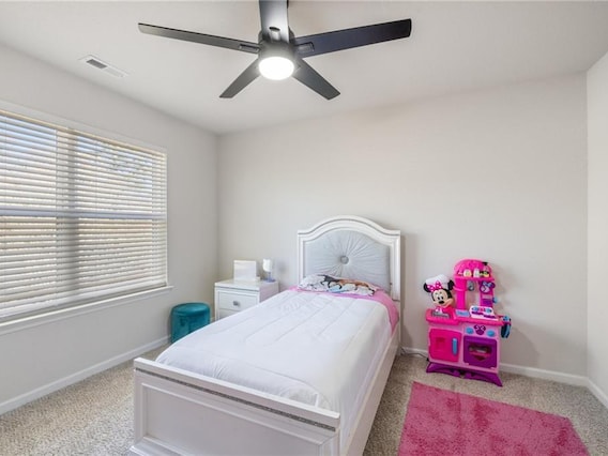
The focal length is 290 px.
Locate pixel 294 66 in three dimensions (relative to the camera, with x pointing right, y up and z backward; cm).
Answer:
(-6, 92, -166)

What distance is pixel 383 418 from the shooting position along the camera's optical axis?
1952 mm

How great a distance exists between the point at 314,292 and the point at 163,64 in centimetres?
229

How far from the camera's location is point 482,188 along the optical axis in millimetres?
2717

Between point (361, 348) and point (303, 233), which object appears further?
point (303, 233)

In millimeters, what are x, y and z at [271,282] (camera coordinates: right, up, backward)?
(-400, -646, -3478)

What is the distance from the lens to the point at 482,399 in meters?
2.19

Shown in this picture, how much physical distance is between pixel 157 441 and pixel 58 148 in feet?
7.29

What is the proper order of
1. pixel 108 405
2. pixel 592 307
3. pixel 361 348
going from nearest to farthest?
pixel 361 348, pixel 108 405, pixel 592 307

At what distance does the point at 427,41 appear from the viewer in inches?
78.0

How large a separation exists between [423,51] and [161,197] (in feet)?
9.03

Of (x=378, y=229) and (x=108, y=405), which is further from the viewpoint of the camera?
(x=378, y=229)

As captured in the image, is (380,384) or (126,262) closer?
(380,384)

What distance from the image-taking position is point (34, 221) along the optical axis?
2052 mm

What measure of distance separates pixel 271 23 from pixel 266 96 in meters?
1.39

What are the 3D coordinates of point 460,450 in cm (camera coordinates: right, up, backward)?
(88, -125, -170)

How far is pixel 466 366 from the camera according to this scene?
2.47 metres

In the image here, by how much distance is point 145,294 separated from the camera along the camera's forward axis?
2.87m

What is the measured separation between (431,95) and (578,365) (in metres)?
2.58

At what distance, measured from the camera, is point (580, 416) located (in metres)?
2.03

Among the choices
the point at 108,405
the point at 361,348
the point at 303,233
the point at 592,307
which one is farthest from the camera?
the point at 303,233

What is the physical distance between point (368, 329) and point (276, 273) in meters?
1.82

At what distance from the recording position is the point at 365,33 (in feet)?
4.79
